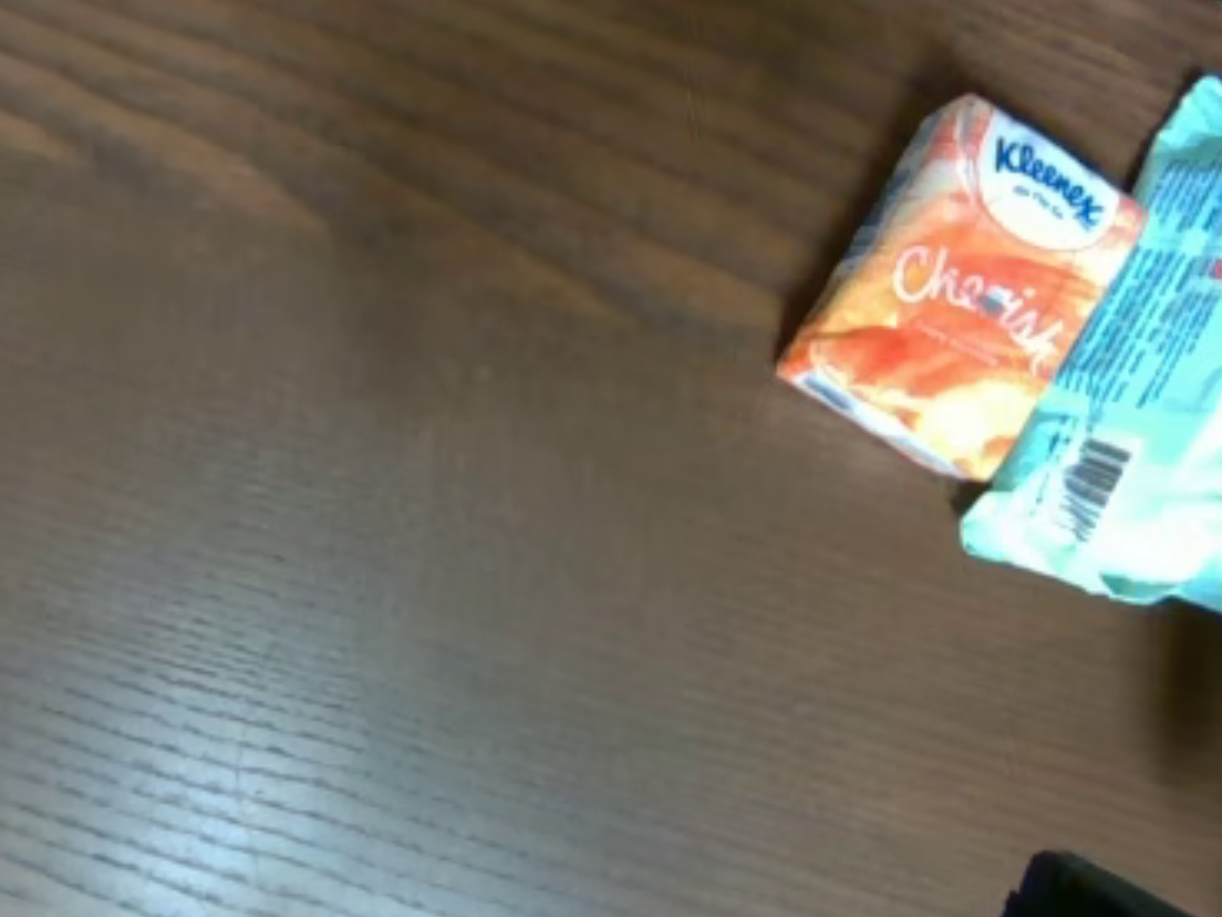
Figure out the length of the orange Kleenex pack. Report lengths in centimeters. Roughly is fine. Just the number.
7
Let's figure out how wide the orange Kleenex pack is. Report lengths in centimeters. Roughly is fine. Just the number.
5
